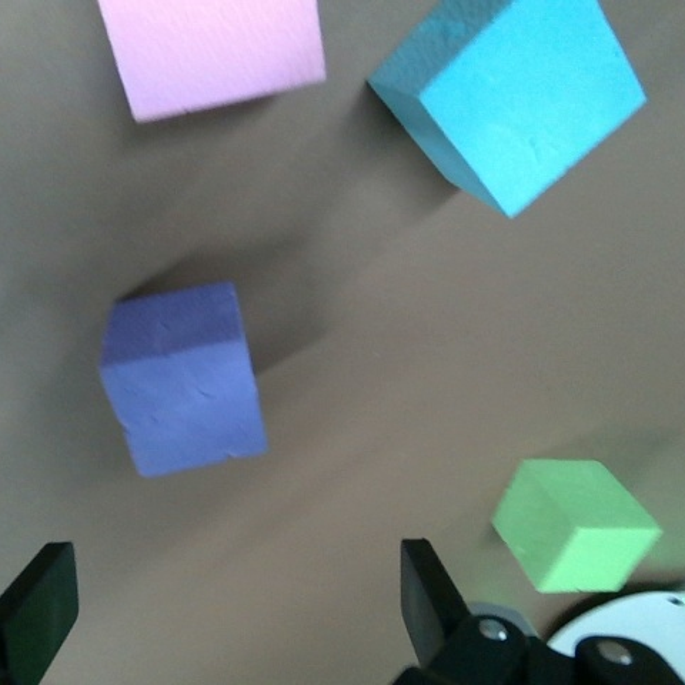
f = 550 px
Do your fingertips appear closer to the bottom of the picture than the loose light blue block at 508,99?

Yes

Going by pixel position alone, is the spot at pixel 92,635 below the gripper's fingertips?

Yes

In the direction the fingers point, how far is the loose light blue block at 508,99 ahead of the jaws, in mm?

33 mm

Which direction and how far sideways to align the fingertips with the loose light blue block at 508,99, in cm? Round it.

Right by 9 cm

